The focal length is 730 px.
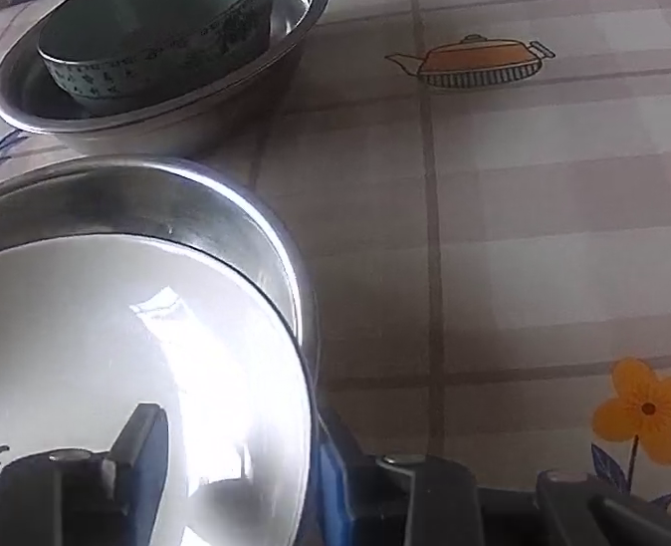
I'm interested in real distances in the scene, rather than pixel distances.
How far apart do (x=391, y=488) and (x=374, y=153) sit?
0.23 metres

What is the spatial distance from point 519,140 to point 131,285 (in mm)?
182

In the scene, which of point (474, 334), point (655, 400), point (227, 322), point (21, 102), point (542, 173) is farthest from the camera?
point (21, 102)

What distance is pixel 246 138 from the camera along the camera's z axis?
33.2 cm

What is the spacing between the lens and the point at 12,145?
1.227ft

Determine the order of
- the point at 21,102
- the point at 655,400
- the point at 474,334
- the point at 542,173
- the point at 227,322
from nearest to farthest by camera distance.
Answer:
the point at 227,322 < the point at 655,400 < the point at 474,334 < the point at 542,173 < the point at 21,102

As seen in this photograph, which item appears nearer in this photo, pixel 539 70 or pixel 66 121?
pixel 66 121

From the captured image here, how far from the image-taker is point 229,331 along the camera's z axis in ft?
0.52

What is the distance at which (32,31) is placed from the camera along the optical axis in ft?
1.18

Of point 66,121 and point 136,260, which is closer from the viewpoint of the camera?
point 136,260

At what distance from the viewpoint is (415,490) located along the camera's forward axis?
0.09 metres

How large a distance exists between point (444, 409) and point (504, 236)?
0.07 meters

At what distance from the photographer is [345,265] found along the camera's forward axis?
269 millimetres

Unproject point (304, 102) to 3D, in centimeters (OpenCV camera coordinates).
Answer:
(-1.4, -8.0, 34.4)

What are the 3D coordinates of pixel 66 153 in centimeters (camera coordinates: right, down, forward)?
(-13.4, -6.0, 35.4)

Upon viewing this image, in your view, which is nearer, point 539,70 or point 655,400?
point 655,400

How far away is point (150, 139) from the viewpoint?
11.77 inches

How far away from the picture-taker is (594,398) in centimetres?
21.3

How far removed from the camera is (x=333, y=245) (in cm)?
27.7

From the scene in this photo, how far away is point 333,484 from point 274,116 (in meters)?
0.26

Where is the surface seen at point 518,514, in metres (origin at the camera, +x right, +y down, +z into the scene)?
(0.024, 0.030, 0.089)

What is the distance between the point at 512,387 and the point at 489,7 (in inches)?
9.12

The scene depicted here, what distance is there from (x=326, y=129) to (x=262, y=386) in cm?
20.0
